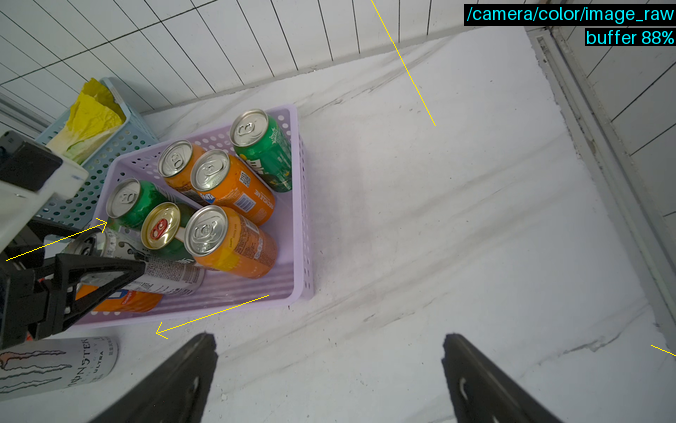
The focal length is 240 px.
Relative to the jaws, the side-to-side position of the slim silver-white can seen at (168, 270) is 21.5 centimeters to the left.
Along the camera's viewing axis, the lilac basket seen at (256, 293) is 33.9 centimeters out.
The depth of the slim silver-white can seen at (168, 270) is 31.3 centimeters.
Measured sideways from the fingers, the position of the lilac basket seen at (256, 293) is 10.7 centimeters to the left.
